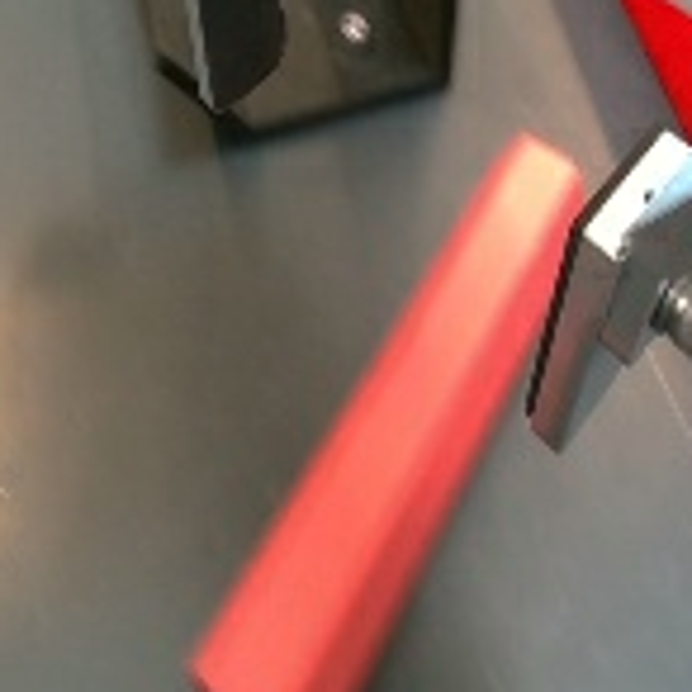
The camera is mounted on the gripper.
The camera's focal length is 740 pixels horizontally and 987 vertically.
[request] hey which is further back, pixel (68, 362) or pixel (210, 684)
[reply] Pixel (68, 362)
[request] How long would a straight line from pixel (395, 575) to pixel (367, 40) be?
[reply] 16.6 cm
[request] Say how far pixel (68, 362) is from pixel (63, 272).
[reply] 2.8 cm
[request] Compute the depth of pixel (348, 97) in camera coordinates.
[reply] 26.7 cm
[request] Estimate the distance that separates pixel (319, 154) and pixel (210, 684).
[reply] 15.2 cm
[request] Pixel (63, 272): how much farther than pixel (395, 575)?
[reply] 6.7 cm
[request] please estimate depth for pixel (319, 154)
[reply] 26.4 cm
